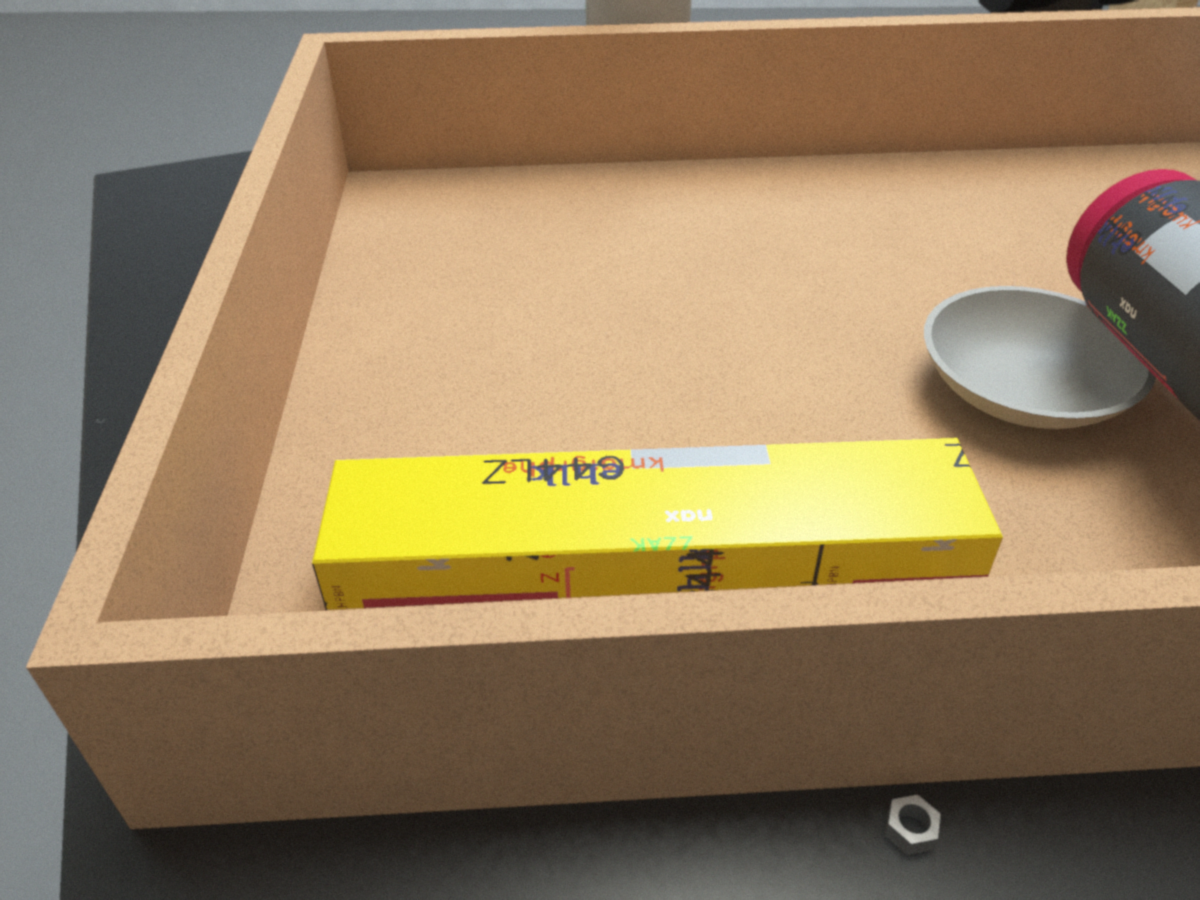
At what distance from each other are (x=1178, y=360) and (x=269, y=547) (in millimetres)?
317

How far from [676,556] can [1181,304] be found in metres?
0.19

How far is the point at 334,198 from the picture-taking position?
52.8cm

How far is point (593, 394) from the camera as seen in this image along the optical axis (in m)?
0.42

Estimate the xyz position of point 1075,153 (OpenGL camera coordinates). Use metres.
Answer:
(0.271, 0.169, -0.577)

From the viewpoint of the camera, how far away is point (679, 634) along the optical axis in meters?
0.24

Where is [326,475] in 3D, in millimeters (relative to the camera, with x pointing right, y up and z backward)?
(-104, -10, -383)

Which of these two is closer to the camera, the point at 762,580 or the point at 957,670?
the point at 957,670

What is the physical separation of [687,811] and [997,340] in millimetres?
257

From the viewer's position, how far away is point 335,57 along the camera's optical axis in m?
0.53

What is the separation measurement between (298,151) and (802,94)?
0.27m

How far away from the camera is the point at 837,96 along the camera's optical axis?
55.5 cm

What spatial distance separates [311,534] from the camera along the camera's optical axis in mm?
360

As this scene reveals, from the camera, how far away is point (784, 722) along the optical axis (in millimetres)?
265

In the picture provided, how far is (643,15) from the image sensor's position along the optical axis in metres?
0.55

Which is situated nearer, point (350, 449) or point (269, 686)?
point (269, 686)

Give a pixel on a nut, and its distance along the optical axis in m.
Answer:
(919, 813), 0.279 m

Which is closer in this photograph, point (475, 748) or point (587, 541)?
point (475, 748)
